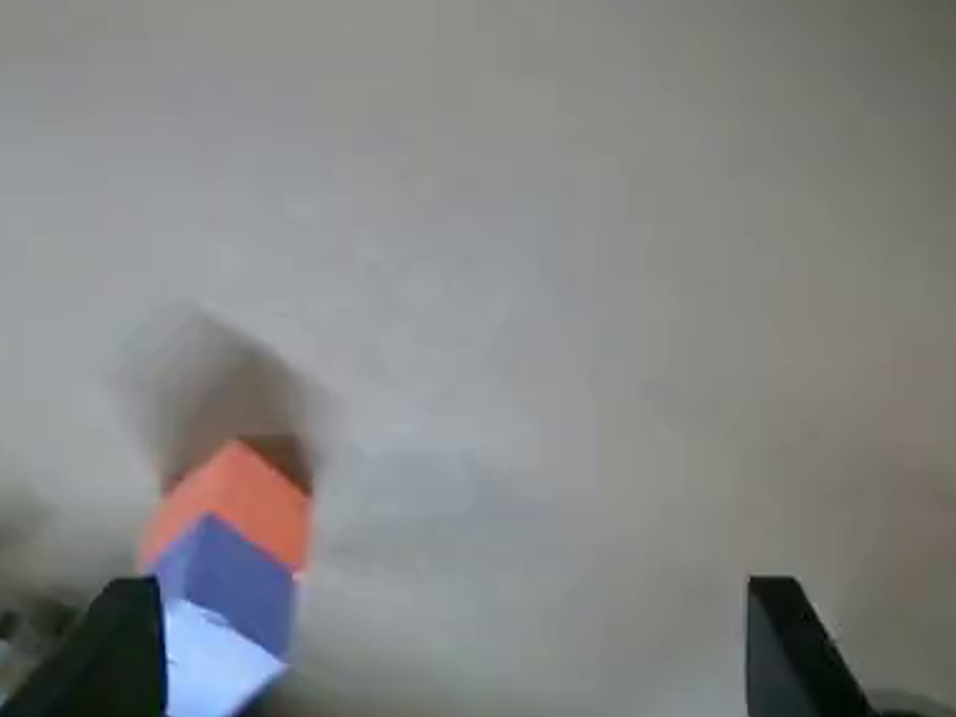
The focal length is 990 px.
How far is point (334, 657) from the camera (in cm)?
58.9
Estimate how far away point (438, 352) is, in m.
0.52
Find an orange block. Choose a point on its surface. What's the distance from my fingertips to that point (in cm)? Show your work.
Where the fingertips would meet: pixel (465, 585), depth ≈ 15.6 cm
Orange block: pixel (237, 484), depth ≈ 50.2 cm
Ahead = object depth - fingertip depth = 50.2 - 15.6 = 34.6 cm
Right of the fingertips ≈ -13.6 cm
Down from the fingertips ≈ 7.0 cm
Straight-line distance = √(ahead² + right² + down²) = √(34.6² + (-13.6)² + 7.0²) = 37.8 cm
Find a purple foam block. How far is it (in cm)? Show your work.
Pixel: (225, 591)
Edges: (217, 516), (238, 713)
Apparent size = √((238 - 217)² + (713 - 516)²) = 198 px
Real size ≈ 9.0 cm
Distance = focal length × real size / apparent size = 990 × 9.0 / 198 = 45.0 cm
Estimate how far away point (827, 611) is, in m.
0.62
